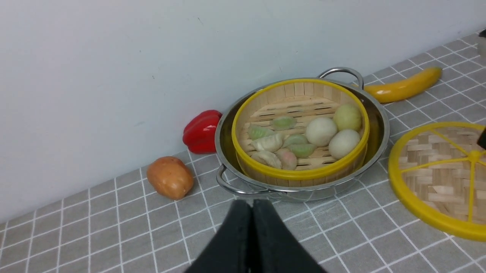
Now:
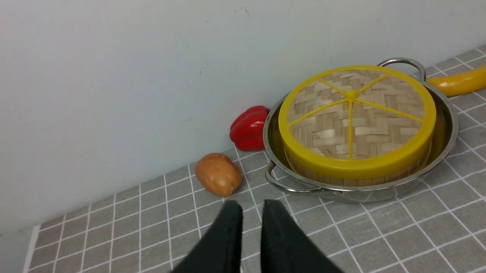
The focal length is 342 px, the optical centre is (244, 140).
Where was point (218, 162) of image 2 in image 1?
[170, 165]
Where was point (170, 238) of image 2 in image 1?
[120, 242]
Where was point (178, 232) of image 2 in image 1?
[129, 235]
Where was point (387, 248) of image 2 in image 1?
[327, 243]
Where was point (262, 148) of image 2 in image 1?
[214, 152]
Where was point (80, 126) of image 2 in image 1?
[24, 130]
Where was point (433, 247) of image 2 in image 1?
[366, 240]
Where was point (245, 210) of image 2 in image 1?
[197, 211]
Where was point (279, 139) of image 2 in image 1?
[231, 143]
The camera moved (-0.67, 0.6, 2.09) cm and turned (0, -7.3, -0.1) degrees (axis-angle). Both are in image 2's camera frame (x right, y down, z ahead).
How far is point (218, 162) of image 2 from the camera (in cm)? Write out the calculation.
In image 1: (170, 165)
Lens distortion: small
Corrected for the turn = (170, 165) rotated by (0, 7.3, 0.1) degrees = (215, 164)
Shift in x = 215 − 218 = -3 px, too small to triangulate
Estimated depth ≈ 54.3 cm
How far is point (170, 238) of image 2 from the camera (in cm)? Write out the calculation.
In image 1: (120, 242)
Lens distortion: small
Corrected for the turn = (120, 242) rotated by (0, 7.3, 0.1) degrees = (167, 238)
Shift in x = 167 − 170 = -3 px, too small to triangulate
Estimated depth ≈ 52.2 cm
